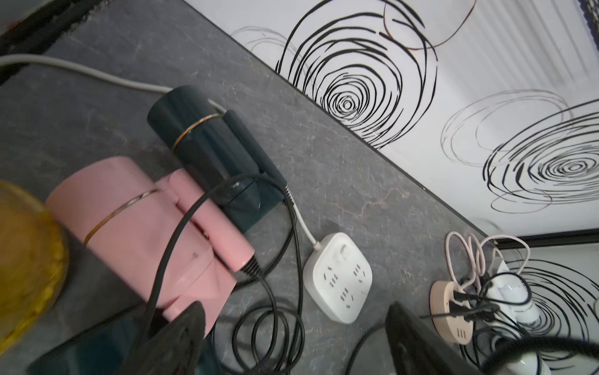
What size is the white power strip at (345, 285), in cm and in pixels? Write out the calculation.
True size ≈ 10.1 cm
Edges: (318, 251), (362, 306)
Apparent size = √((362 - 318)² + (306 - 251)²) = 70 px
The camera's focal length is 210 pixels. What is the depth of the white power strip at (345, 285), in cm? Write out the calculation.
Depth = focal length × true size / apparent size = 210 × 10.1 / 70 = 30.3 cm
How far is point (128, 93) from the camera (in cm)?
25.1
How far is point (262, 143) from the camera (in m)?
0.330
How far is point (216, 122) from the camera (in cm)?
23.1
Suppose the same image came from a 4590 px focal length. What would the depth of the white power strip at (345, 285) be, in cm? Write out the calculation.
Depth = focal length × true size / apparent size = 4590 × 10.1 / 70 = 662.3 cm
